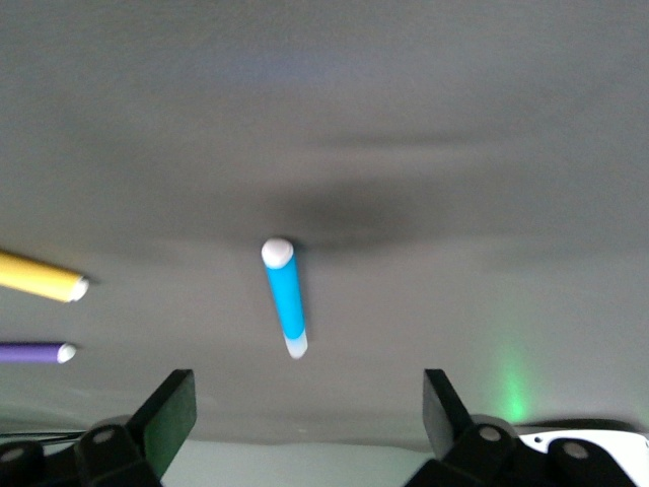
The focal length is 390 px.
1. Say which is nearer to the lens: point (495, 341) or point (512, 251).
point (512, 251)
